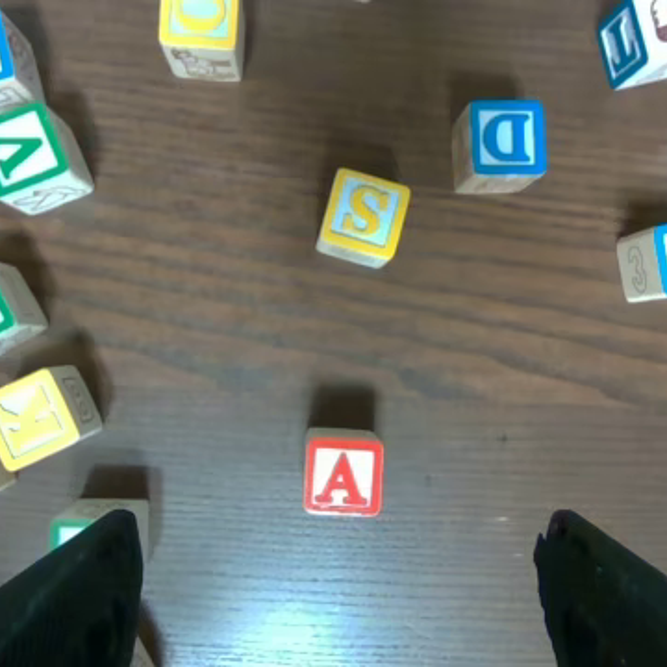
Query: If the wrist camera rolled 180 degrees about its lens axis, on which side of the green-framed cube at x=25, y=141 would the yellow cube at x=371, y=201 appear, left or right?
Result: left
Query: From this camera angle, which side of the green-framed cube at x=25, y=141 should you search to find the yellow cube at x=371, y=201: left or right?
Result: right
